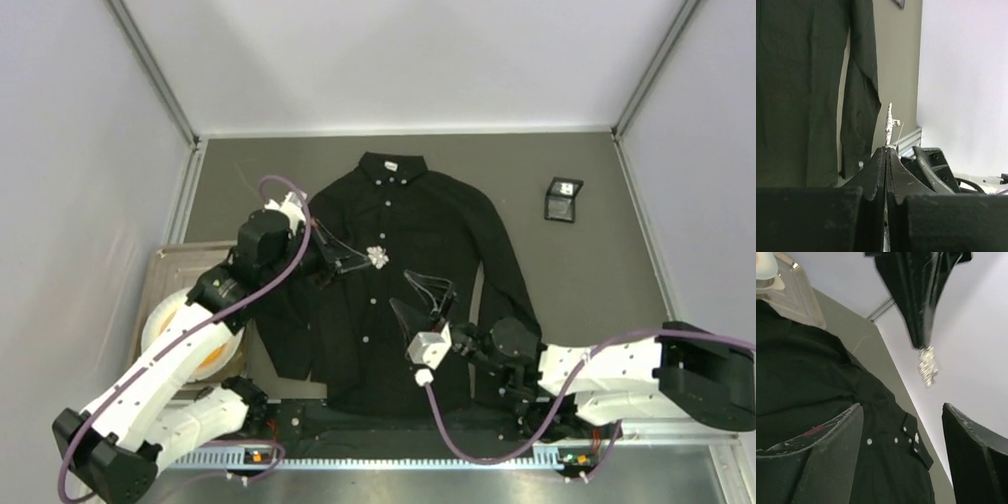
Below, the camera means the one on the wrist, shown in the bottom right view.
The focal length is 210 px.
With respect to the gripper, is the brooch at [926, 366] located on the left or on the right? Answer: right
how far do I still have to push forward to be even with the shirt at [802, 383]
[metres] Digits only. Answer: 0.151
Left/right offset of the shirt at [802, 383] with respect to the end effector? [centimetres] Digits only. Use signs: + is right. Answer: -18.3
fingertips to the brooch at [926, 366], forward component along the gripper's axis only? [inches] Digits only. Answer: 2.0
